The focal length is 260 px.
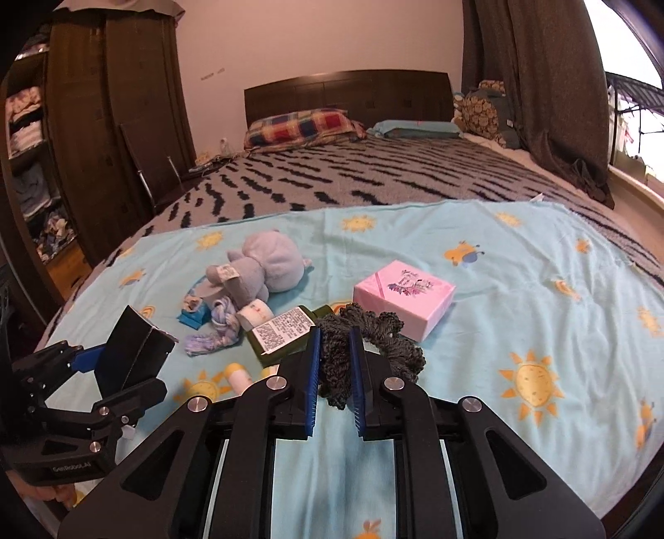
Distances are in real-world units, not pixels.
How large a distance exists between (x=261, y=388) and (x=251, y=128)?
1594mm

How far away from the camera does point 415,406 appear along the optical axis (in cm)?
6.1

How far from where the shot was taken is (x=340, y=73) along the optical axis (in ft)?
4.453

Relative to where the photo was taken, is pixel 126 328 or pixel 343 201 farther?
pixel 343 201

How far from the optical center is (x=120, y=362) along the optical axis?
0.116 m

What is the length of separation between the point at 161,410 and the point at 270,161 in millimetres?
1211

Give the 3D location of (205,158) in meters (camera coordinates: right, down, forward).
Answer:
(-0.994, -0.905, 1.702)

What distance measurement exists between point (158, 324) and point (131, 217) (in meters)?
1.374

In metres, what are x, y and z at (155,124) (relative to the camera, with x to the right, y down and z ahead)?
(-1.216, -1.026, 1.229)

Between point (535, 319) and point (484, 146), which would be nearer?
point (535, 319)

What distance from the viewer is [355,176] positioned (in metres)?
0.680

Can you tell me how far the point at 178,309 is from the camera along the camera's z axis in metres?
0.300

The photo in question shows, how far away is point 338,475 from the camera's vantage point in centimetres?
12.9

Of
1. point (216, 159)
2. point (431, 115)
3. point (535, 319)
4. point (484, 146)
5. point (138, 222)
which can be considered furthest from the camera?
point (216, 159)

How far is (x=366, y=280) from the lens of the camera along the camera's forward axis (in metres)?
0.237

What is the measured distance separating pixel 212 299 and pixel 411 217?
1.119 feet

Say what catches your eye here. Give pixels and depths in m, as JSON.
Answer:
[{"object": "dark knitted scrunchie", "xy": [369, 336], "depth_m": 0.146}, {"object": "grey plush toy", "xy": [266, 265], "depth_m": 0.264}, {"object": "dark green bottle", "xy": [286, 334], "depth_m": 0.215}, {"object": "light blue sheet", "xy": [519, 290], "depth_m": 0.234}, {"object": "bed", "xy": [374, 183], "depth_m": 0.607}, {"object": "pink box", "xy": [405, 292], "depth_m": 0.220}]

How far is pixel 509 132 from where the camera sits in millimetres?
1021
